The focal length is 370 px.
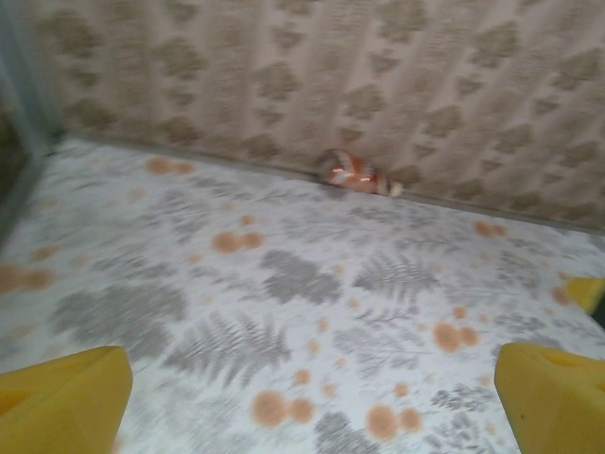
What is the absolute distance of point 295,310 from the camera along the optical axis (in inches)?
20.62

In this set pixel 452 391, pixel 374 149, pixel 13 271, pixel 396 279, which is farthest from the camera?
pixel 374 149

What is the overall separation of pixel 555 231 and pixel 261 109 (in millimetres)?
665

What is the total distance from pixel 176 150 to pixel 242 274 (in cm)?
26.7

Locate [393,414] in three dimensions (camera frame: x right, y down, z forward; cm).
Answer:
(11.5, 24.4, 47.7)

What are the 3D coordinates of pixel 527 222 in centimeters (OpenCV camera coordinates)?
(46.8, -1.0, 77.3)

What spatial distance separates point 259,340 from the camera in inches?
19.16

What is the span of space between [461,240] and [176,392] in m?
0.545

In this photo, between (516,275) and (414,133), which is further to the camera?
(516,275)

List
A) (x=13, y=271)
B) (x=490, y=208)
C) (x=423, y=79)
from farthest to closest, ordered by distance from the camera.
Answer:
(x=490, y=208), (x=423, y=79), (x=13, y=271)

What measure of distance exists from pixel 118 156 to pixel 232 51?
0.832ft

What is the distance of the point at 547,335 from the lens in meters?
0.616

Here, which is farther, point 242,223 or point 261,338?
point 242,223

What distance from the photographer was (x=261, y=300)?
0.520 meters

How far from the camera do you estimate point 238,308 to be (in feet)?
1.654

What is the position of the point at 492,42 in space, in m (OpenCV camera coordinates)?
(0.258, -0.256, 0.503)

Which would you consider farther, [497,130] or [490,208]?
[490,208]

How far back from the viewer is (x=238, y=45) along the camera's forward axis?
20.03 inches

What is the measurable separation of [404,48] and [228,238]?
0.373 meters

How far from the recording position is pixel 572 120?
1.988 ft

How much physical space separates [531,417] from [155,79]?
23.90 inches

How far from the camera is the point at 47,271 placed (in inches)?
18.33

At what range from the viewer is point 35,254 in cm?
47.3
